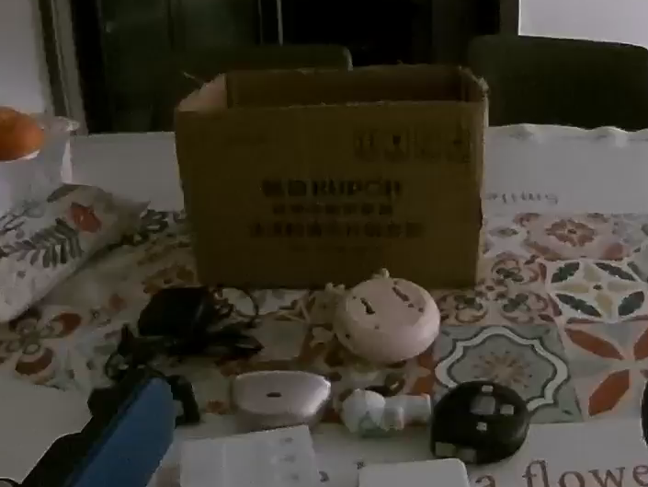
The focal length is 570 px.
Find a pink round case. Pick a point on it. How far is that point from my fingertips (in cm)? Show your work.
Where the fingertips would meet: at (409, 365), depth ~ 12.9 cm
Pink round case: at (386, 318), depth ~ 36.3 cm
Forward = object depth - fingertip depth = 36.3 - 12.9 = 23.4 cm
Right of the fingertips ~ -1.3 cm
Down from the fingertips ~ 3.4 cm
Distance = sqrt(forward**2 + right**2 + down**2) = sqrt(23.4**2 + (-1.3)**2 + 3.4**2) = 23.7 cm
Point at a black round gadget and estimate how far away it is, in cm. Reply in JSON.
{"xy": [481, 416], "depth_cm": 29.0}
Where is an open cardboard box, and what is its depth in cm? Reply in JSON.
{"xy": [333, 181], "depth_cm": 40.3}
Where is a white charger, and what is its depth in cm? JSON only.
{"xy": [251, 469], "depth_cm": 26.7}
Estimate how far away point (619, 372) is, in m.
0.351
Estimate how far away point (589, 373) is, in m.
0.353
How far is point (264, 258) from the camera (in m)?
0.431
